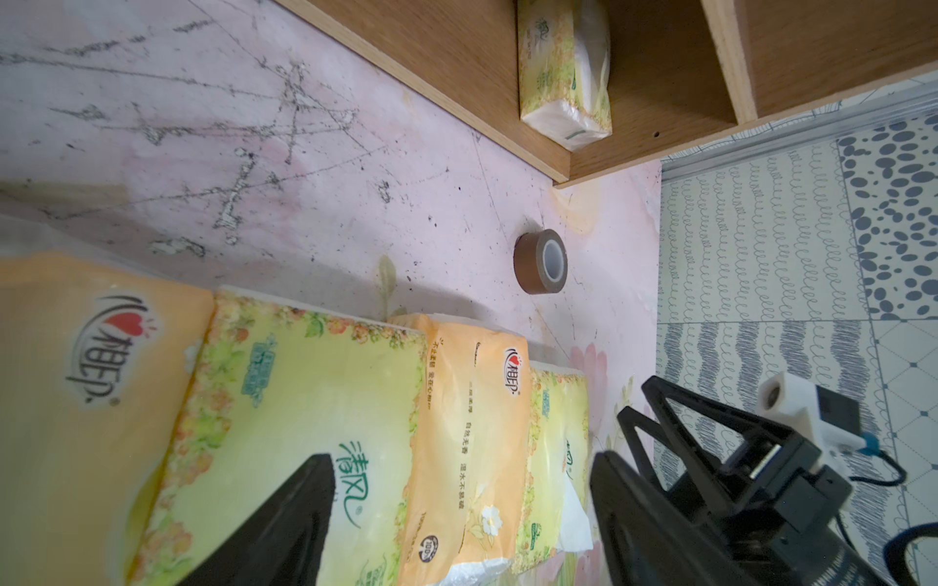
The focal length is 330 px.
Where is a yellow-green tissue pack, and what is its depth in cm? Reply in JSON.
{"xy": [562, 27], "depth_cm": 26.8}
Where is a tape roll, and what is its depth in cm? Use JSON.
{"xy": [539, 249], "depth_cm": 29.5}
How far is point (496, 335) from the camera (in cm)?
21.8
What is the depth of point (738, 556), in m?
0.192
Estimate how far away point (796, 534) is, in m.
0.174
